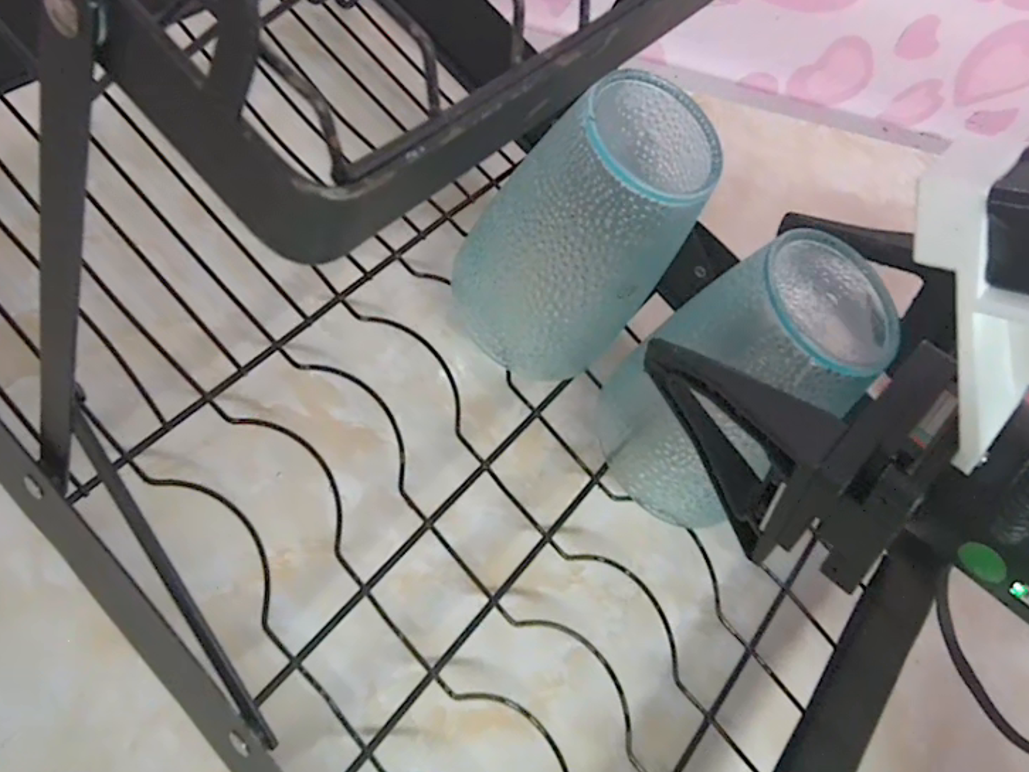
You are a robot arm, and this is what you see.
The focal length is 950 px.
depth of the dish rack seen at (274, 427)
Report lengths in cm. Depth: 36.5 cm.
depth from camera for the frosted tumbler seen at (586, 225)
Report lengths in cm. Somewhere near 35.1 cm.
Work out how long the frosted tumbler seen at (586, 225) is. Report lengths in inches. 5.1 in end to end.
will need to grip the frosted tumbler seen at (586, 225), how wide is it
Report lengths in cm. Close to 6.7 cm.
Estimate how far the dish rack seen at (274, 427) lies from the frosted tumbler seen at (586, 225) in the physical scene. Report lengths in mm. Looks like 139 mm.
